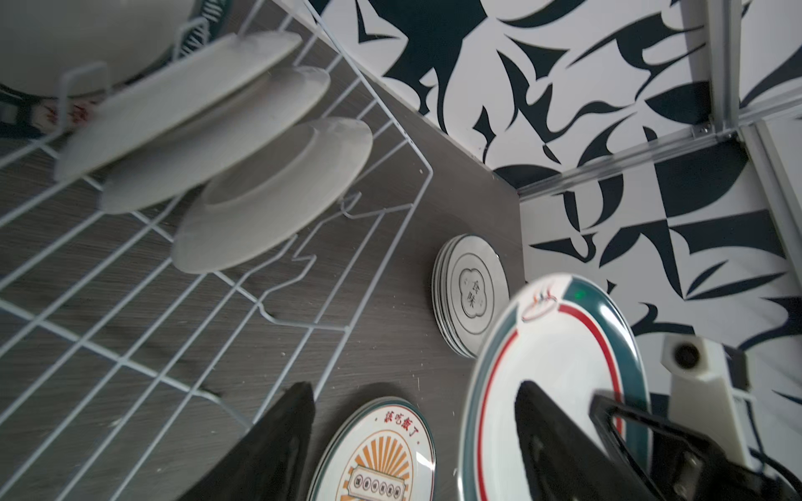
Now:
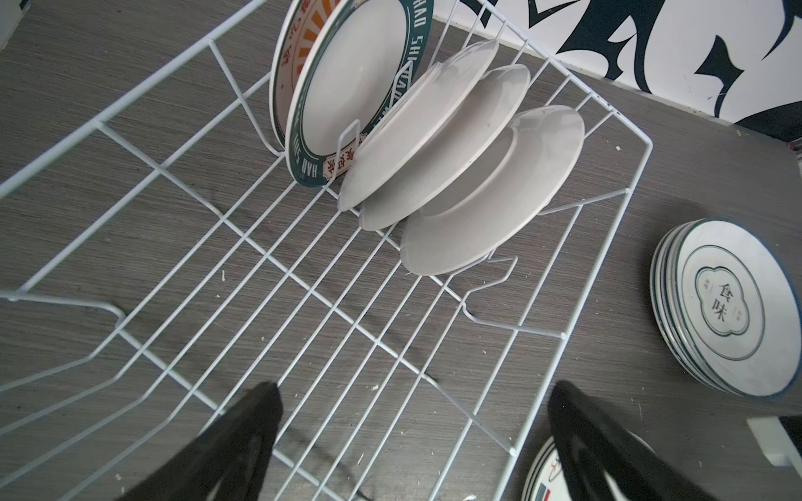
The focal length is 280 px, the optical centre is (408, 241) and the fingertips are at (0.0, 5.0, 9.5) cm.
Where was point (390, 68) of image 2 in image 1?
[172, 15]
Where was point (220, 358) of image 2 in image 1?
out of view
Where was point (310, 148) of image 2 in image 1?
[7, 81]
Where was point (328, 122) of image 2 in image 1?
[38, 51]
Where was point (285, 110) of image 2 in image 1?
out of view
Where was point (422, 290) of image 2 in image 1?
[207, 291]
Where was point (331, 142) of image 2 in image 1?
[47, 81]
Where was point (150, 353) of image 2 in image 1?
out of view
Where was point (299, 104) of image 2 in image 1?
out of view
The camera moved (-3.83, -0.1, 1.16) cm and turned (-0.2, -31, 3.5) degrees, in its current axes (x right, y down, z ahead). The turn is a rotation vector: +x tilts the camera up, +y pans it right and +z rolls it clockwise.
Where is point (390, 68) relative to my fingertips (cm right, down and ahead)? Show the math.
In image 1: (172, 15)
Lens distortion: small
With the camera's turn undone = (172, 15) rotated by (0.2, 31, -3.5) degrees = (353, 74)
Shift in x = 353 - 390 = -37 px
Pixels from centre = 353 - 408 = -55 px
Depth = (focal length * move right - pixels from centre * move ahead) / shift = (280 * (-3.83) - (-55) * 1.16) / (-37) = (-1072.4 - (-63.8)) / (-37) = -1008.6 / (-37) = 27.3 cm
Right of the camera: about -1.8 cm
Down from the camera: about -15.8 cm
From the fingertips = (right, down, depth) - fingertips = (-1.8, -15.8, 27.3) - (0.0, 5.0, 9.5) = (-1.8, -20.8, 17.8) cm
Between the fingers? no
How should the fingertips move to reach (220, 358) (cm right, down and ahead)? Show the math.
In image 1: out of view, so can't triangulate
Depth by eye: about 24.9 cm
Right of the camera: about -16.8 cm
Down from the camera: about 9.8 cm
From the fingertips = (right, down, depth) - fingertips = (-16.8, 9.8, 24.9) - (0.0, 5.0, 9.5) = (-16.8, 4.8, 15.4) cm
Between the fingers? no
